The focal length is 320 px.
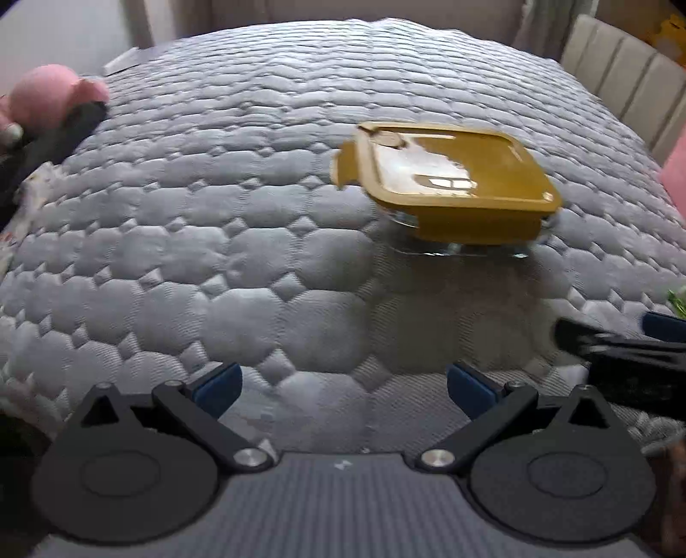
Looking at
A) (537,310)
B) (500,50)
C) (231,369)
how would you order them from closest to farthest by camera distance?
(231,369) < (537,310) < (500,50)

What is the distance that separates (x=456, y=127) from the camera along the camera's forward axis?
30.5 centimetres

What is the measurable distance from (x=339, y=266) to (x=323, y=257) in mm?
17

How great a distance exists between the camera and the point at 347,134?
0.40m

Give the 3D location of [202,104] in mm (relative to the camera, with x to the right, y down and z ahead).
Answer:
(-265, -345, 482)

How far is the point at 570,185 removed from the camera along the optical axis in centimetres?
37.5

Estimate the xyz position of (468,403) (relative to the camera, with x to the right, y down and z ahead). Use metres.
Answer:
(0.050, 0.046, 0.116)

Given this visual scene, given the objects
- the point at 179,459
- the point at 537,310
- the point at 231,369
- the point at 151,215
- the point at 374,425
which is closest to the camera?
the point at 179,459

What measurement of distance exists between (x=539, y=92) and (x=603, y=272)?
2.041ft

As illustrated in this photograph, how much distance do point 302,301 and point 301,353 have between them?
0.05 meters

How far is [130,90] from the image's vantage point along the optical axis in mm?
602

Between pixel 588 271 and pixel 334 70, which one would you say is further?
pixel 334 70

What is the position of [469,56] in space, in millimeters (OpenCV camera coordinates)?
(374, -695, 710)

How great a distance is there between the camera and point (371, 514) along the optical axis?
1.79 inches

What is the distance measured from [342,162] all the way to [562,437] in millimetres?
274

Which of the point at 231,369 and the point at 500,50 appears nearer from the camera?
the point at 231,369

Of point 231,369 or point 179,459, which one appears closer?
point 179,459

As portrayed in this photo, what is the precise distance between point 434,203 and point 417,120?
0.953 ft

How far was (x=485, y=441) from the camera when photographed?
6.5 centimetres

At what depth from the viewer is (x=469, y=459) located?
0.06 metres

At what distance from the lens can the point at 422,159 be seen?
276mm

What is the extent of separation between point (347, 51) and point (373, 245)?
2.173ft

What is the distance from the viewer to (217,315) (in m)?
0.25
